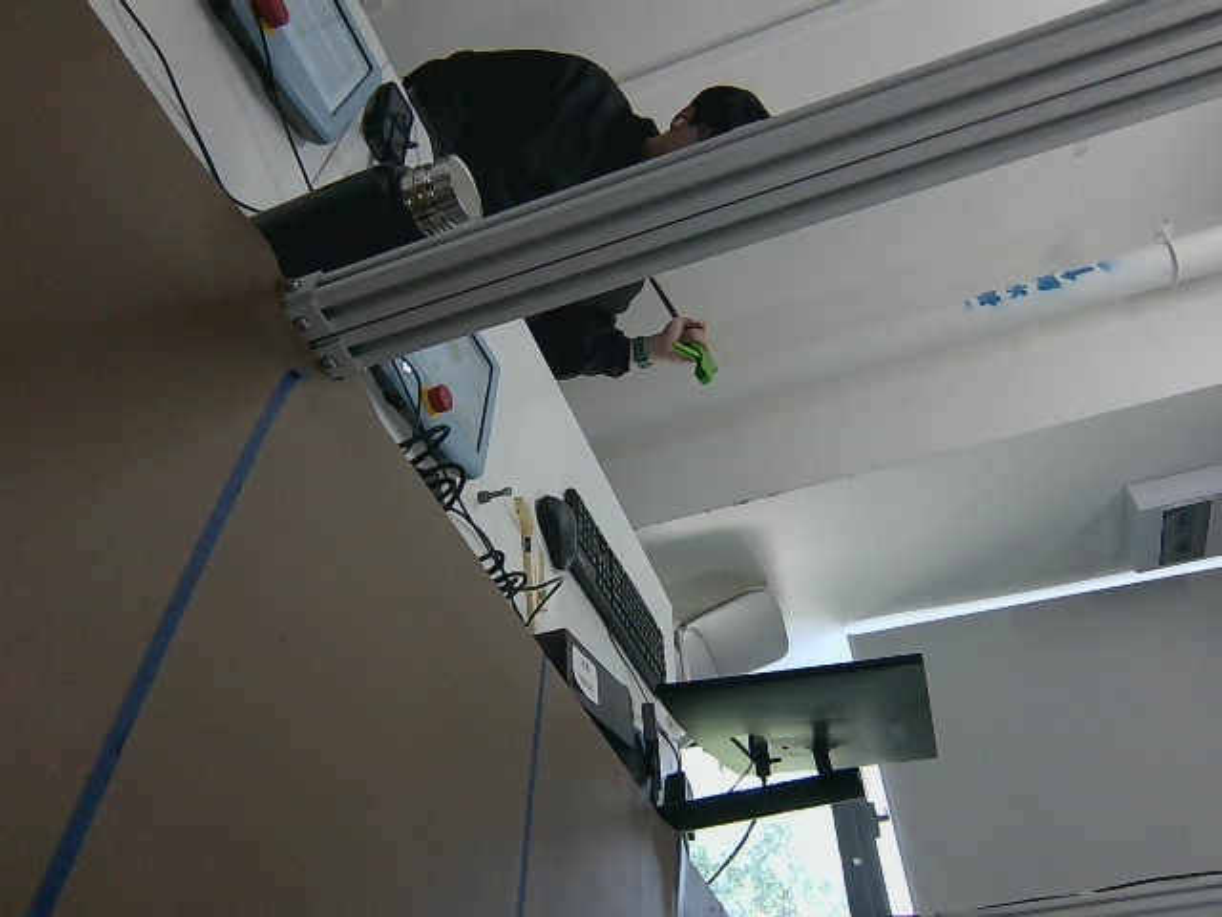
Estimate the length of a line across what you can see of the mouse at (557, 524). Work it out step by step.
Real size: about 10.3 cm
Edge pixels: (547, 494), (570, 563)
Size in the image = sqrt((570 - 547)^2 + (563 - 494)^2) = 73 px
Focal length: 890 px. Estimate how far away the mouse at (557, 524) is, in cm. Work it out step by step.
Depth = focal length * real size / size in the image = 890 * 10.3 / 73 = 125.6 cm
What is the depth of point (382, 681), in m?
0.58
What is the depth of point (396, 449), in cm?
67.6
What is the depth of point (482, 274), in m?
0.55
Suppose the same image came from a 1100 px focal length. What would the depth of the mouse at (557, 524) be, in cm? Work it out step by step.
Depth = focal length * real size / size in the image = 1100 * 10.3 / 73 = 155.2 cm
